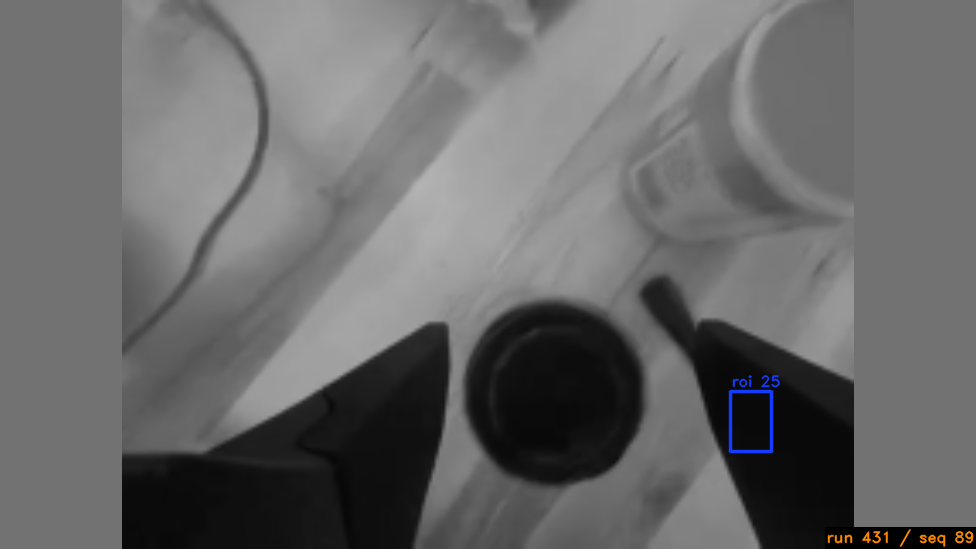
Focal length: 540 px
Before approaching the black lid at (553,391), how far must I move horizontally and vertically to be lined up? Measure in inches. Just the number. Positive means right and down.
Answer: (-0.2, +0.7)
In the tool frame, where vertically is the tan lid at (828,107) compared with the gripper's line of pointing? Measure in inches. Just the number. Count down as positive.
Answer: -1.7
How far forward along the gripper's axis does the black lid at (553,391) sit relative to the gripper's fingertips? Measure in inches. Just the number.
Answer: 0.5
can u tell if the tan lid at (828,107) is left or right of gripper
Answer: right
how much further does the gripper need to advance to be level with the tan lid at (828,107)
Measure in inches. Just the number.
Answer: 1.6
